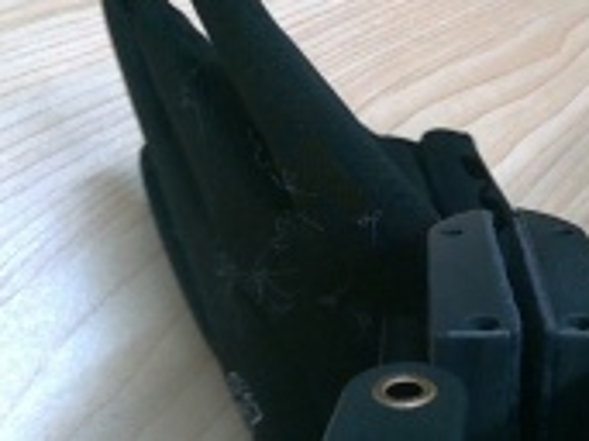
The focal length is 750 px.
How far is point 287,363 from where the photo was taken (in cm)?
16.0

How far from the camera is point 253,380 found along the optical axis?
17.0 cm

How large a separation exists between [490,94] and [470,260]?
20.6 centimetres

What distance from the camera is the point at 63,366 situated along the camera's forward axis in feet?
0.597

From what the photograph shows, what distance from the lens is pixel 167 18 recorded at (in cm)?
20.3

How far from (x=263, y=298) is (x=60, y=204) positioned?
70 millimetres

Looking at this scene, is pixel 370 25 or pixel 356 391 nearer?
pixel 356 391

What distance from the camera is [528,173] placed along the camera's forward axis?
0.268 meters

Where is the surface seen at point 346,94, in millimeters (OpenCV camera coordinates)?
(19, -43, 264)

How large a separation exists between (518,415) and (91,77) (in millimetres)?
184

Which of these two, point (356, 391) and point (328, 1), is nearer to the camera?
point (356, 391)

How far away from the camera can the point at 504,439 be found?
82 mm

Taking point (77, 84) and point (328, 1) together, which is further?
point (328, 1)

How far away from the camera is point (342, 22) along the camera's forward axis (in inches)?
11.30

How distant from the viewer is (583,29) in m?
0.340

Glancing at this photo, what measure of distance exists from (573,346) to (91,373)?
0.427ft

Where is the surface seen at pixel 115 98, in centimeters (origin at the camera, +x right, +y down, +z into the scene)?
(-4.9, -3.4, 23.4)
